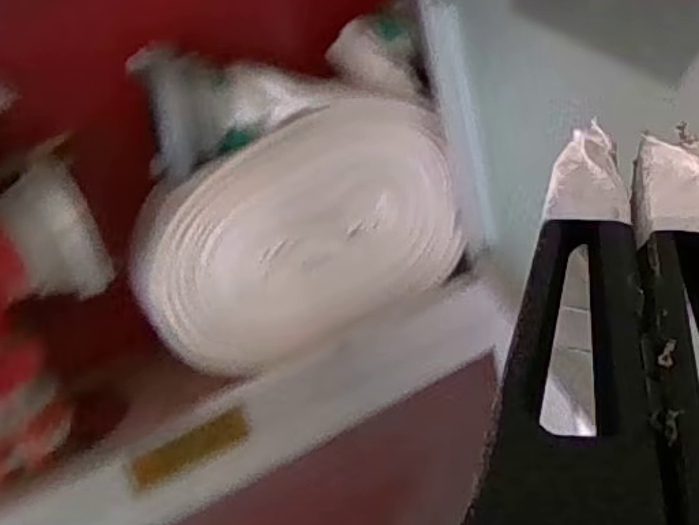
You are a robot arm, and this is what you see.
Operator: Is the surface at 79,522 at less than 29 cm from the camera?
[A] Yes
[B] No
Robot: [B] No
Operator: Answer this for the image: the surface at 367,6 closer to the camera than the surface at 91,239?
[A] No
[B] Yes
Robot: [A] No
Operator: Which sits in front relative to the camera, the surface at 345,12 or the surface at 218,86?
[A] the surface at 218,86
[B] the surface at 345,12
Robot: [A] the surface at 218,86
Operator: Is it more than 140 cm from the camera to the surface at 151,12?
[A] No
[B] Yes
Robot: [A] No
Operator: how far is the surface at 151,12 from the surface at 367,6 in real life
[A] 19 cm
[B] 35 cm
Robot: [A] 19 cm
